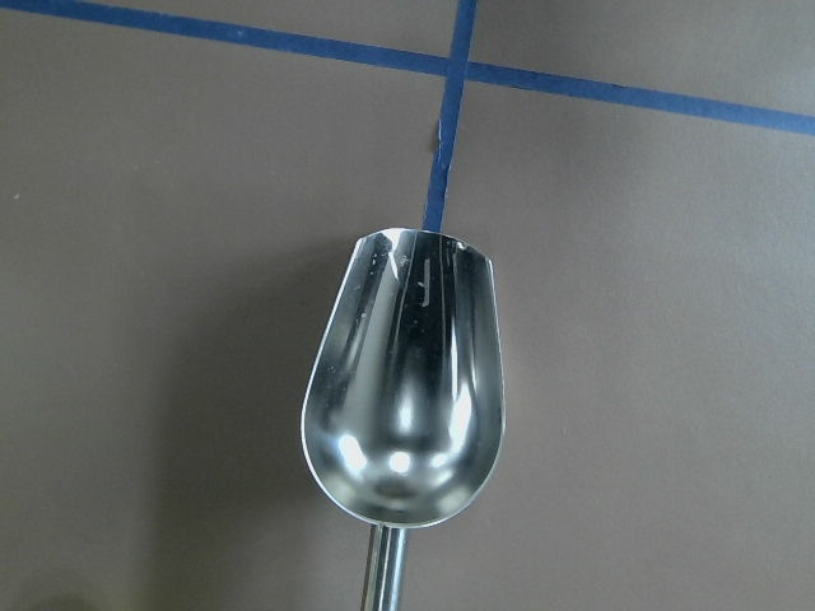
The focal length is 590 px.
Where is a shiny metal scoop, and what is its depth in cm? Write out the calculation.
Pixel: (405, 396)
Edge pixels: (375, 523), (451, 238)
Apparent size = √((451 - 375)² + (523 - 238)²) = 295 px
Actual size ≈ 14.6 cm
Distance = focal length × actual size / apparent size = 590 × 14.6 / 295 = 29.2 cm
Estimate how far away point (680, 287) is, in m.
0.32
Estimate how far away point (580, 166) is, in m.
0.32
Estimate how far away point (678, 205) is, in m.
0.32
